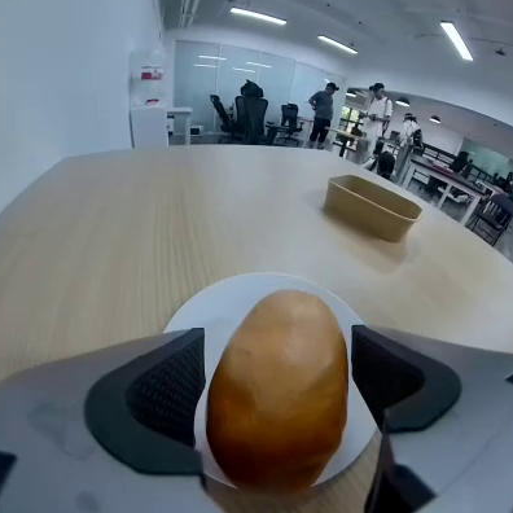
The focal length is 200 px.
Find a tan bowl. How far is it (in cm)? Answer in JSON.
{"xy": [358, 201], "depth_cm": 27.9}
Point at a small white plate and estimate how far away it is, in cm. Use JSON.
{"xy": [222, 305], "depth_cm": 13.9}
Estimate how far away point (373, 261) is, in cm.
22.5
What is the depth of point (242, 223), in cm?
24.5
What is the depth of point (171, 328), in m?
0.115
